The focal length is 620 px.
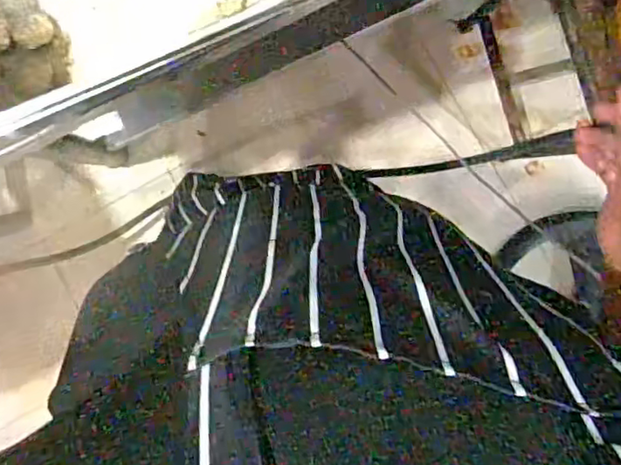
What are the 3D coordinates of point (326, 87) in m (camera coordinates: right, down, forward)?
(0.030, -0.308, 1.265)

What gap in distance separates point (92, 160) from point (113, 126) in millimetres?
79

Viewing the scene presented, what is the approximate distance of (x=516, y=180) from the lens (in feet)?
4.296

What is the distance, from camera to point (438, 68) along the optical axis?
124.7 cm

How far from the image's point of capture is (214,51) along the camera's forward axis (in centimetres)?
119.9

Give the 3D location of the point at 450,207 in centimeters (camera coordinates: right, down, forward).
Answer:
(27.3, -6.0, 126.4)

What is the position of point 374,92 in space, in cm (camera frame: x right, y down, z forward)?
(12.7, -29.3, 125.3)

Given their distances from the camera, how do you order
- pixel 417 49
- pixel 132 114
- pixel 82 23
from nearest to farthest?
pixel 82 23, pixel 132 114, pixel 417 49

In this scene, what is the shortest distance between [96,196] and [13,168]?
17.9 centimetres

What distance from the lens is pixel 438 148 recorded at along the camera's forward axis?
1235mm

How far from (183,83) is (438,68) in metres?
0.515

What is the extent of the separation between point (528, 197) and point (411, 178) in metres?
0.246

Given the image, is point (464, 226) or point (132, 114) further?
point (464, 226)

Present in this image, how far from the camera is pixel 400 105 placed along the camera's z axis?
1268mm

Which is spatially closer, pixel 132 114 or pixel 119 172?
pixel 132 114

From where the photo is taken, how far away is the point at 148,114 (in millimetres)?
1152

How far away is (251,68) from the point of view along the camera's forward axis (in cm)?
123.3

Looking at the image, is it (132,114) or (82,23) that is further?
(132,114)

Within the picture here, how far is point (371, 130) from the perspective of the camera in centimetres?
128.4

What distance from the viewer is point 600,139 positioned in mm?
509

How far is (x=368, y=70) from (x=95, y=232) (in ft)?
2.181

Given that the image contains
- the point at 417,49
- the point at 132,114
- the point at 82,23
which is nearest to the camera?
the point at 82,23

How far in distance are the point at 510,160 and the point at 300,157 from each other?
1.426 ft
